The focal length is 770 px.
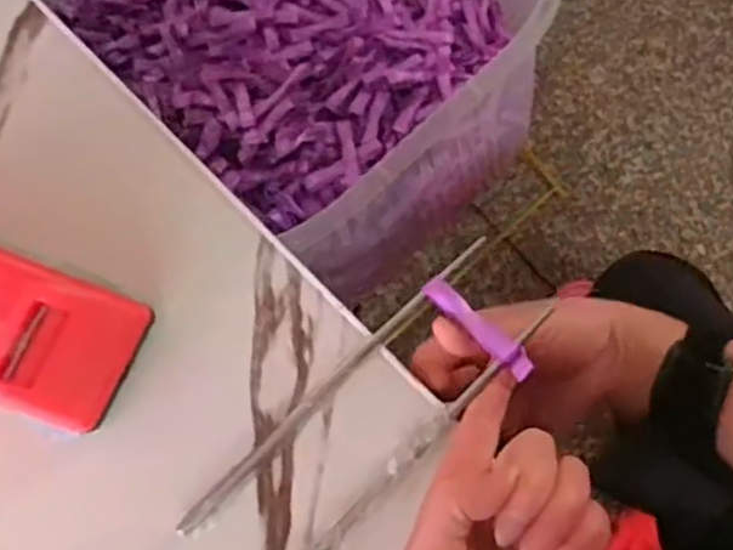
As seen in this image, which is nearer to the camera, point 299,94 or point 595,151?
point 299,94

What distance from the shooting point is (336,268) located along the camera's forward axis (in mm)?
681

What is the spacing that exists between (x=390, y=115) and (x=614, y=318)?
32.8 cm

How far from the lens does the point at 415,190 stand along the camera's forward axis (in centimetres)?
64.6

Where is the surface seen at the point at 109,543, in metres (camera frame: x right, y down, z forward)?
(-0.106, 0.116, 0.369)

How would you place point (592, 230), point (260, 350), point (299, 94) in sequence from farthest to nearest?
1. point (592, 230)
2. point (299, 94)
3. point (260, 350)

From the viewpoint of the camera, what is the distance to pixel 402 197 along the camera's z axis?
25.64 inches

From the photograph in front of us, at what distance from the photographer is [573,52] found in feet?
3.882

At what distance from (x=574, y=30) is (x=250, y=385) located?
100.7 centimetres

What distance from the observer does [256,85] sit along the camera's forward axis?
2.176ft

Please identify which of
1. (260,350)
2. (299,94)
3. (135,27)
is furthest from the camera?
(135,27)

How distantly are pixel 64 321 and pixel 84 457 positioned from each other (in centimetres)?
7.9

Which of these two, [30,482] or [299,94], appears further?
[299,94]

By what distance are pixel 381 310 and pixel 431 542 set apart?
2.728 feet

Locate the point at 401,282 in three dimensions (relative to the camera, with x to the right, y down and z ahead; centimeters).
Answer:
(5.5, 1.0, 112.8)

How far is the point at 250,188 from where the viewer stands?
647 mm

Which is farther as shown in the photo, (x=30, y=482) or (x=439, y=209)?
(x=439, y=209)

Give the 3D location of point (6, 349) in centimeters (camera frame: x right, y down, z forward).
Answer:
(-13.0, 2.7, 32.7)

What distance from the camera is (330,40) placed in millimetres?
674

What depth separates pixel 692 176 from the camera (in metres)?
1.091

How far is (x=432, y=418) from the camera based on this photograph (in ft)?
1.137

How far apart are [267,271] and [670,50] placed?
1015 mm

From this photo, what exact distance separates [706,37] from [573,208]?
37.7 cm
